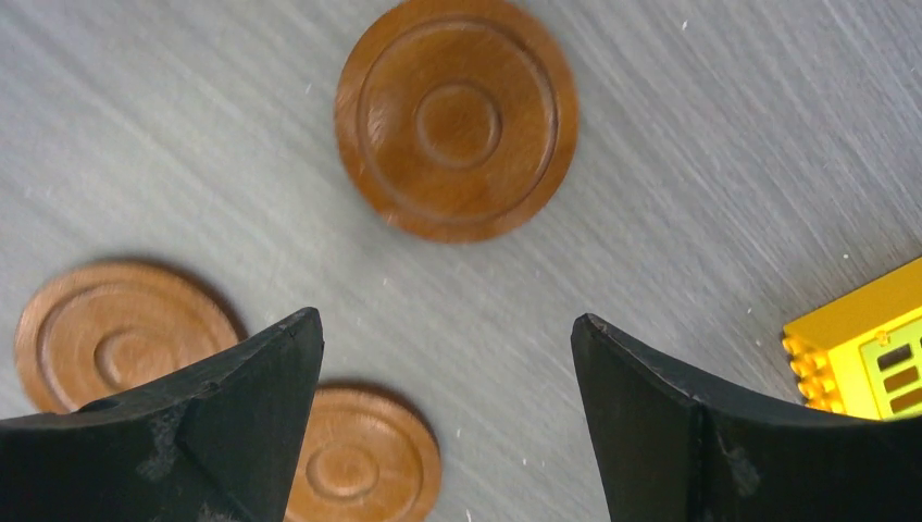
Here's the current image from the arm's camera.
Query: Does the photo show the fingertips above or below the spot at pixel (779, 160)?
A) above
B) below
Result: B
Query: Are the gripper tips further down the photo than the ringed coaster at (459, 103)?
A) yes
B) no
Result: A
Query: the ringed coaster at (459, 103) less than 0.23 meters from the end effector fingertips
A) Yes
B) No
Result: A
